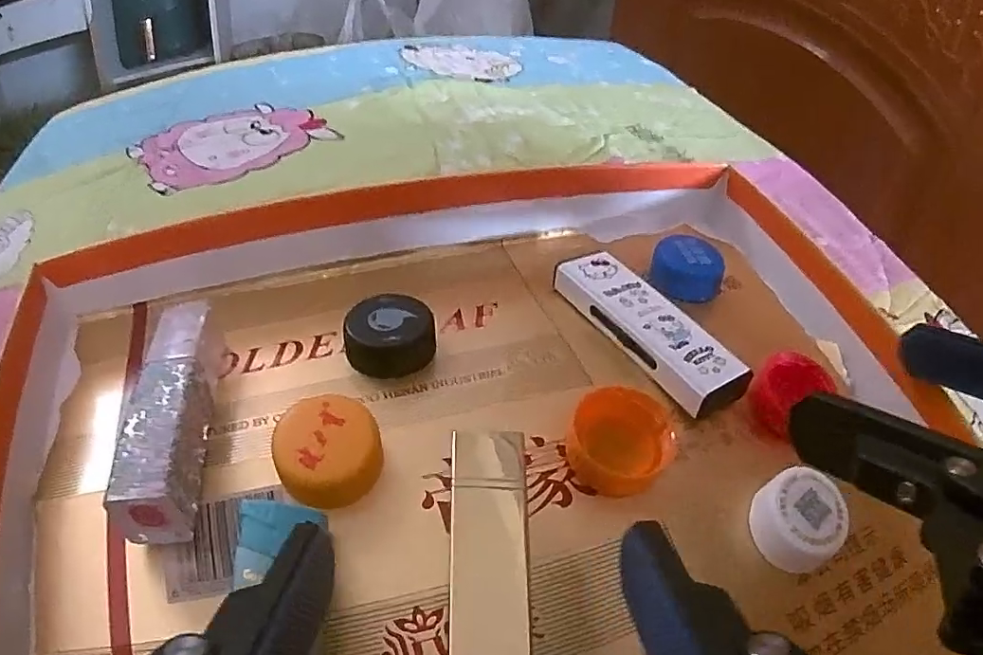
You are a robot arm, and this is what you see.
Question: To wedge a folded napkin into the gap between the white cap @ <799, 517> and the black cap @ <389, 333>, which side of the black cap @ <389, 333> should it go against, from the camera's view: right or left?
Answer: Right.

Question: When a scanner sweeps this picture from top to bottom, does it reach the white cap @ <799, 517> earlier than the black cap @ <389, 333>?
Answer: No.

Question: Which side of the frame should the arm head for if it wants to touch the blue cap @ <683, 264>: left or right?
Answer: Right.

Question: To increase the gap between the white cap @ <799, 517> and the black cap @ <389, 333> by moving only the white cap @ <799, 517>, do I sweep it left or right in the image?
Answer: Right.

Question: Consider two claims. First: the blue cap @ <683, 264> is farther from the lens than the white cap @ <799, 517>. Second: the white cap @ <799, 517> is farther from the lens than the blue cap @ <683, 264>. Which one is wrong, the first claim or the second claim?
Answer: The second claim.

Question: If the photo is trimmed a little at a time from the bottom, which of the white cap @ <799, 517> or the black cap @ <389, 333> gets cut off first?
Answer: The white cap.

